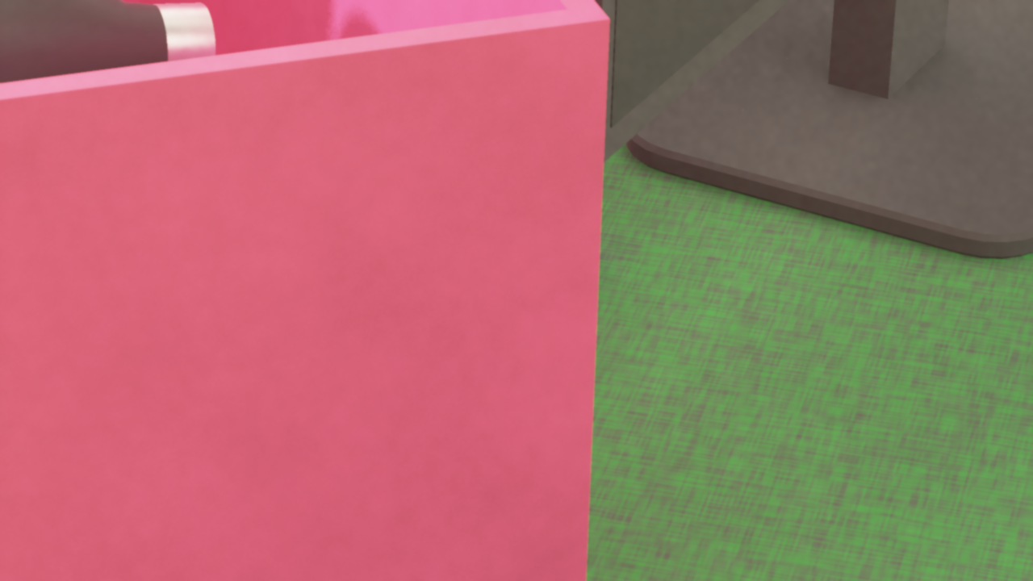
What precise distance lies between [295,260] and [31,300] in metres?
0.073

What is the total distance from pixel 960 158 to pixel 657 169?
0.368 ft

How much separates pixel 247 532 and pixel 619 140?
0.695ft

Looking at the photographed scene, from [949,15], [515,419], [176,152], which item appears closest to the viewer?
[176,152]

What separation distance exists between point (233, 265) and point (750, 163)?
416 millimetres

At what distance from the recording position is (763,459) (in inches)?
50.66

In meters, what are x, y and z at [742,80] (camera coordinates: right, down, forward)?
(0.087, -0.080, 1.504)

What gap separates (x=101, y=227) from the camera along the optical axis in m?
1.044

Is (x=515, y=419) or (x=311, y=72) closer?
(x=311, y=72)

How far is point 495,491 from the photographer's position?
1.131 m

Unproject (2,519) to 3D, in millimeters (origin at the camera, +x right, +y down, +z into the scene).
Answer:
(-141, 63, 1078)

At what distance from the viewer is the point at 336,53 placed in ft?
3.425

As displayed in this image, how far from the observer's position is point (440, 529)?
44.51 inches

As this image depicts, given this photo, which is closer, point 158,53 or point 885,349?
point 158,53

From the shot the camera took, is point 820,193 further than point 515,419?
Yes

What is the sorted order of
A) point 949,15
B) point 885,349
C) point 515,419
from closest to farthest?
point 515,419
point 885,349
point 949,15

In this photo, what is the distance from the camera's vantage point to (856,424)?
1307 millimetres

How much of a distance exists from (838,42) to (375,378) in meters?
0.443

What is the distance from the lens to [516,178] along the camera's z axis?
42.57 inches

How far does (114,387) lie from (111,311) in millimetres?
24

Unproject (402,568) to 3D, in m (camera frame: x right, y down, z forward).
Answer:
(-0.033, 0.080, 1.133)

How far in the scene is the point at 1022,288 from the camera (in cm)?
139.0

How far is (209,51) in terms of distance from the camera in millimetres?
1264
